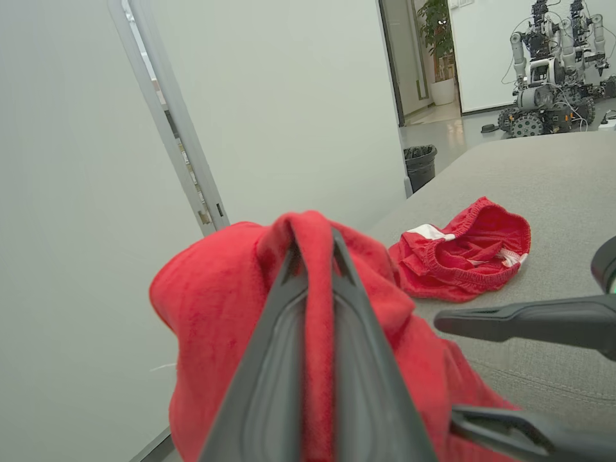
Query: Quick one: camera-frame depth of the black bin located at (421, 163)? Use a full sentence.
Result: The black bin located at (421, 163) is at a depth of 1.491 meters.
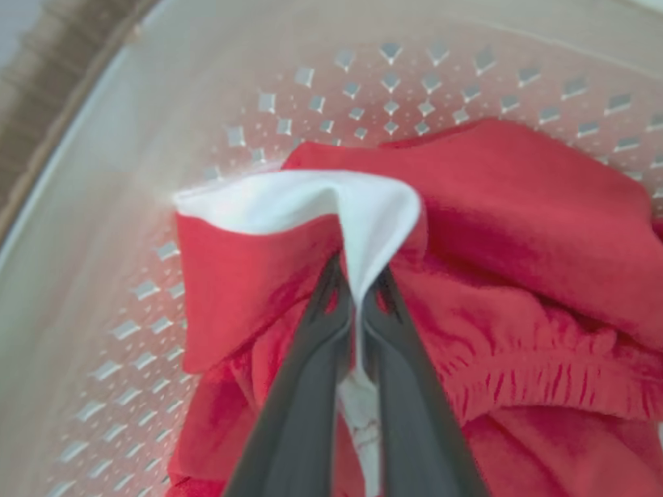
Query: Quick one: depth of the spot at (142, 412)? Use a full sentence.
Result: The spot at (142, 412) is at a depth of 0.124 meters.
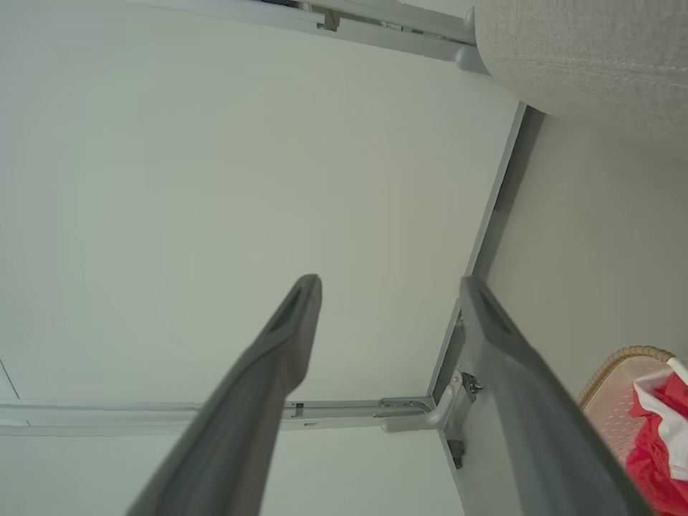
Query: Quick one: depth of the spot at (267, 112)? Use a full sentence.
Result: The spot at (267, 112) is at a depth of 0.691 meters.
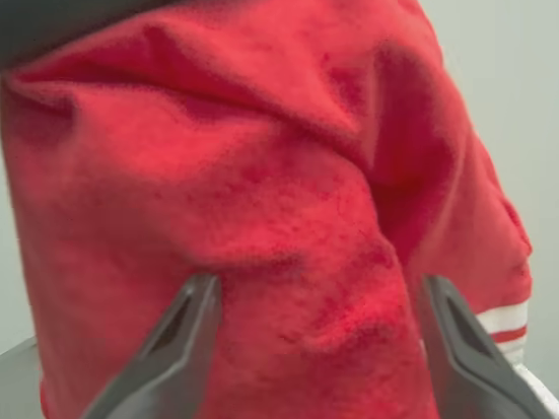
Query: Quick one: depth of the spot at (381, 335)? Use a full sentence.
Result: The spot at (381, 335) is at a depth of 0.108 meters.
